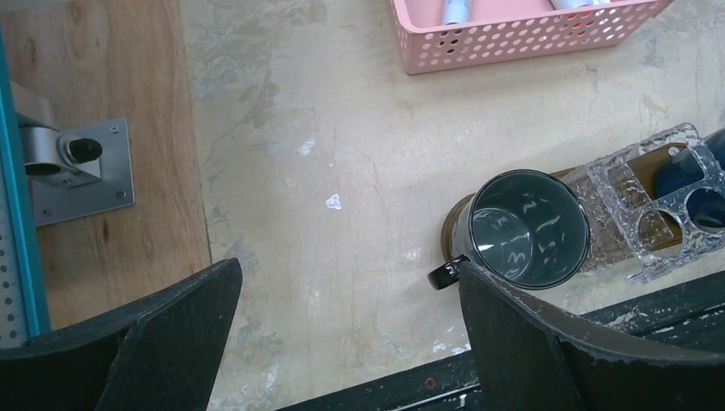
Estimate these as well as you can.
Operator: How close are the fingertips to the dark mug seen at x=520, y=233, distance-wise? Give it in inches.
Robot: 10 in
